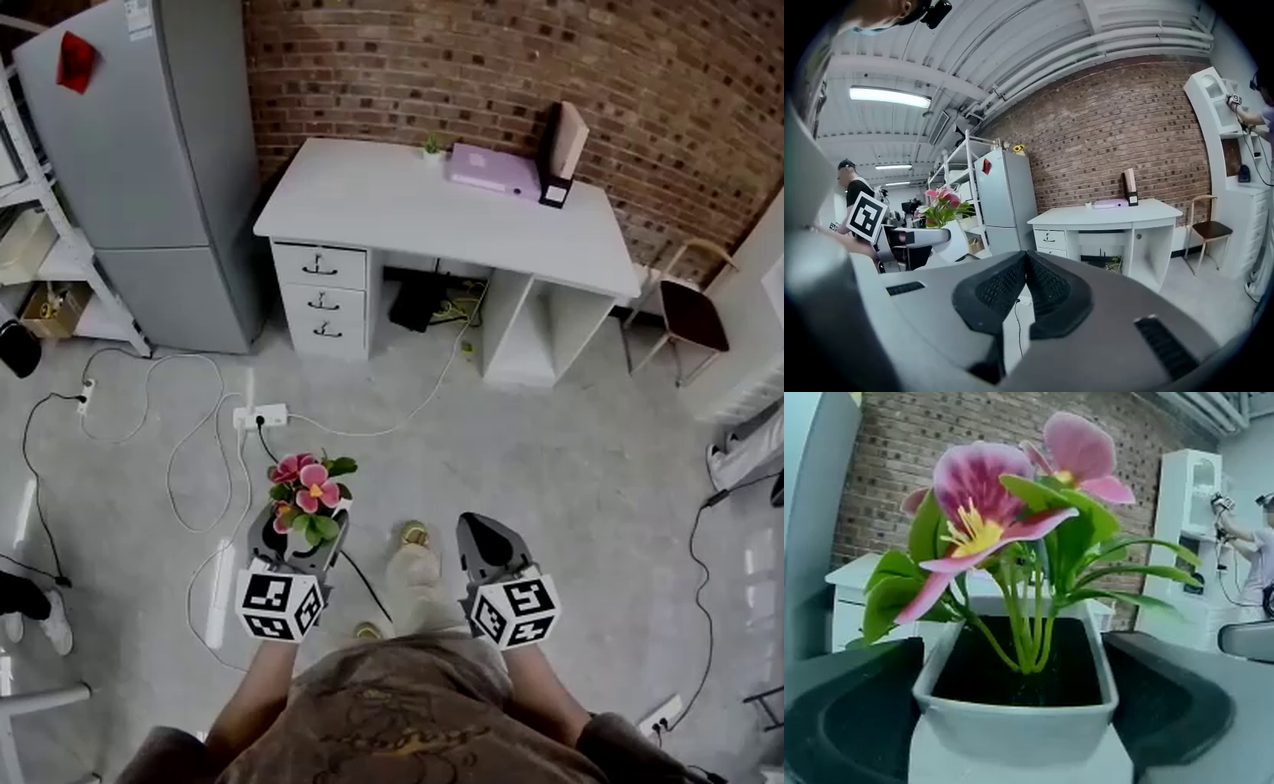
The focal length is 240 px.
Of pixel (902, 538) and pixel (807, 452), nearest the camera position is pixel (807, 452).
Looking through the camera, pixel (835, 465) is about 84 cm away.
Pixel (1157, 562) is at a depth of 188 cm.
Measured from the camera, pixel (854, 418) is 84 cm away.
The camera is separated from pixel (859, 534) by 117 cm.
